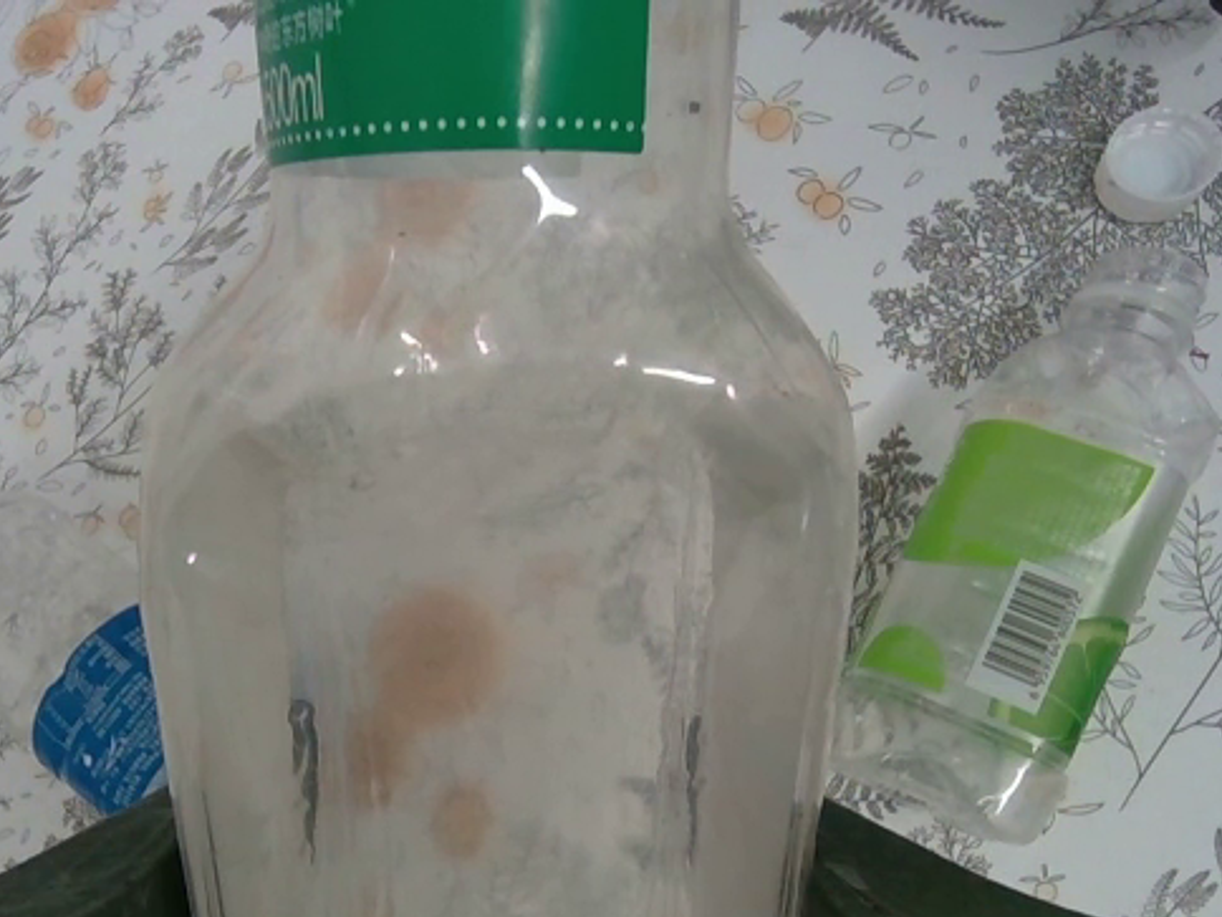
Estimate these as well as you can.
1. At the same range, which of the white cap seen at [1165, 152] or the tall bottle seen at [996, 637] would return fewer points to a depth camera?
the white cap
2. If both were moved onto an empty tray, which would take up less of its surface, the white cap seen at [1165, 152] or the tall bottle seen at [996, 637]?
the white cap
